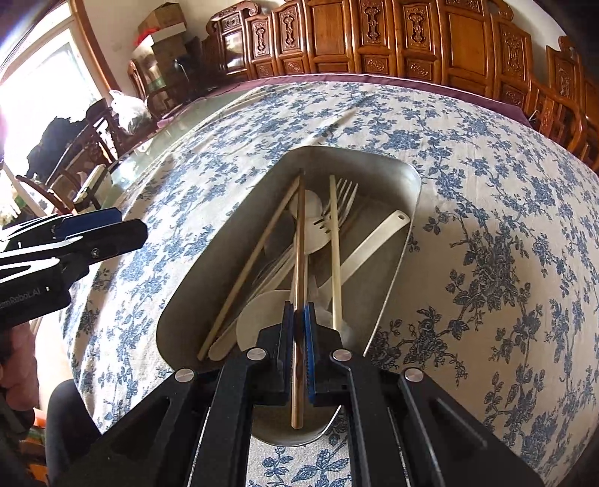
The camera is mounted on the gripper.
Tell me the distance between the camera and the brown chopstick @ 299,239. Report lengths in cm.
15.2 centimetres

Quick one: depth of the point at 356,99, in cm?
37.4 centimetres

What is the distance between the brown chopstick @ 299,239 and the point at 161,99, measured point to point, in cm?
173.1 centimetres

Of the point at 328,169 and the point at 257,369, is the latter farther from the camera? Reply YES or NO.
NO

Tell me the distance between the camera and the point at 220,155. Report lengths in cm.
33.6 centimetres

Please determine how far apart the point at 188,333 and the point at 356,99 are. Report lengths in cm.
47.1 centimetres

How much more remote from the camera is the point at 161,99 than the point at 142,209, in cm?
81.5 centimetres

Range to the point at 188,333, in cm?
14.8 centimetres

